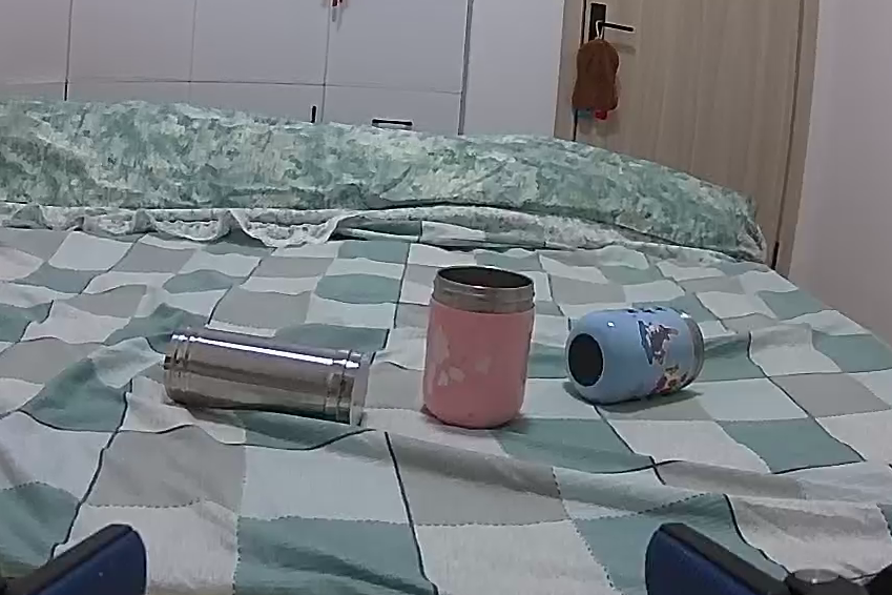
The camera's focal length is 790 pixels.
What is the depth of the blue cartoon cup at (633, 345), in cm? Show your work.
Real size ≈ 7.7 cm
Opposite edges: (631, 308), (638, 397)
Apparent size = √((638 - 631)² + (397 - 308)²) = 89 px
Distance = focal length · real size / apparent size = 790 · 7.7 / 89 = 68.3 cm
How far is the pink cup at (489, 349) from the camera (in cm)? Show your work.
Real size ≈ 7.8 cm
Opposite edges: (427, 341), (528, 354)
Apparent size = √((528 - 427)² + (354 - 341)²) = 102 px
Distance = focal length · real size / apparent size = 790 · 7.8 / 102 = 60.4 cm
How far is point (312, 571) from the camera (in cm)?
39.2
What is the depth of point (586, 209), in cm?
128.4
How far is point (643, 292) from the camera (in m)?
1.040
